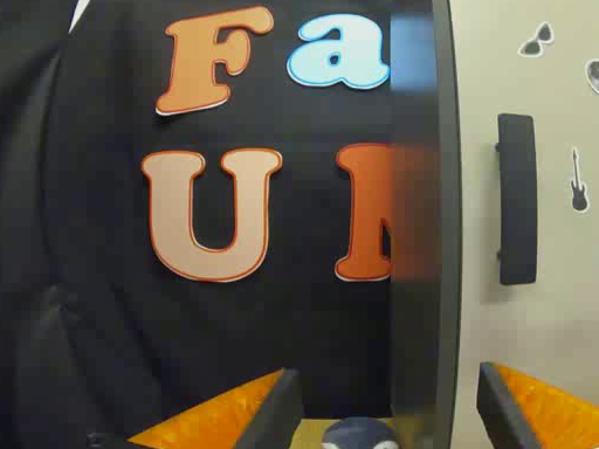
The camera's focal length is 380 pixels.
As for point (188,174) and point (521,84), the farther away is point (188,174).
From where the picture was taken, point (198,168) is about 804 mm away.
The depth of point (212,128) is 807 mm.
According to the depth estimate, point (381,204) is 731 mm from the camera.
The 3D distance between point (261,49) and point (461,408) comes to 881 mm.
